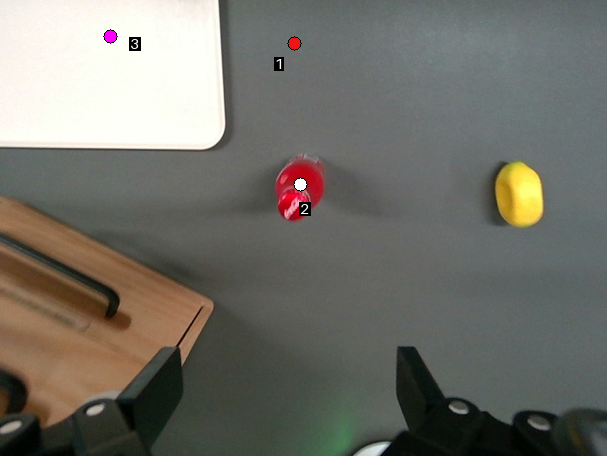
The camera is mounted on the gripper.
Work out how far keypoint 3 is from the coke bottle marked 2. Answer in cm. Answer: 31.4
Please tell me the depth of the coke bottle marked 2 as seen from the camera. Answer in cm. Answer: 34.5
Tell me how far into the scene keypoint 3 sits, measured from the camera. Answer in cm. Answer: 43.8
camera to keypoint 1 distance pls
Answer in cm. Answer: 43.7
